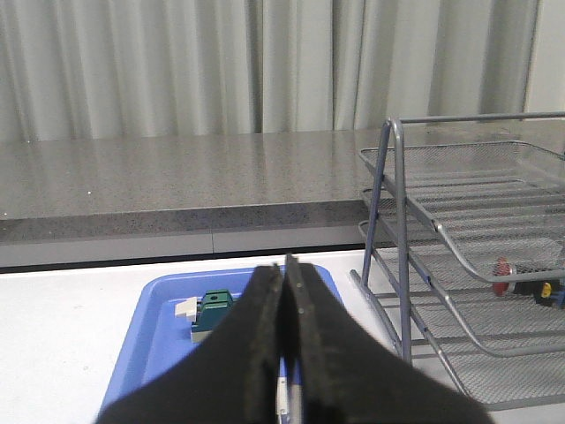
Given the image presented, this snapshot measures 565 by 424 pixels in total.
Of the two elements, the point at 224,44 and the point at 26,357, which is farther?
the point at 224,44

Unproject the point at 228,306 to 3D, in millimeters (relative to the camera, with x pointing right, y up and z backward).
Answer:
(-65, -136, -514)

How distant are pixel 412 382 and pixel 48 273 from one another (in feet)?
2.463

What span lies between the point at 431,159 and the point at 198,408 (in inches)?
25.28

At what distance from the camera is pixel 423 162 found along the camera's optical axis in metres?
0.649

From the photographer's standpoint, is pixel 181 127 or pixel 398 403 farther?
pixel 181 127

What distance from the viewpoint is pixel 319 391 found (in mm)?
66

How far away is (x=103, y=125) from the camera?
123.3cm

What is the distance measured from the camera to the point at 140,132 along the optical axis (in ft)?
4.110

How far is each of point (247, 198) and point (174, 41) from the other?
0.661m

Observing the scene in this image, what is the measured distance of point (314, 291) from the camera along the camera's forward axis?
99 millimetres

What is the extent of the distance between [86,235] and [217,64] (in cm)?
70.0

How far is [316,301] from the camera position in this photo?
9.4 cm

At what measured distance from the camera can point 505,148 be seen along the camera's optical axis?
0.673m

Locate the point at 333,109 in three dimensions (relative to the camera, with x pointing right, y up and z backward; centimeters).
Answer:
(14.9, 24.6, -129.1)

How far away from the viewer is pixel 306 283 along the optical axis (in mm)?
104

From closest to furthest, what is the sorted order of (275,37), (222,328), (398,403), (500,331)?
(398,403), (222,328), (500,331), (275,37)

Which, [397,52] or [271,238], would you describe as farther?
[397,52]

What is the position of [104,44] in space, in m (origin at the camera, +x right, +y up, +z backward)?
(-0.484, 0.401, -1.184)

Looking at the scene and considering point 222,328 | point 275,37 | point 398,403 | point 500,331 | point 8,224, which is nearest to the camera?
point 398,403

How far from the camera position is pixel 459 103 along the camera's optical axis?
133.0cm

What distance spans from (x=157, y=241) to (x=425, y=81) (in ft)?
3.037

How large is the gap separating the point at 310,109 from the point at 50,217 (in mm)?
789
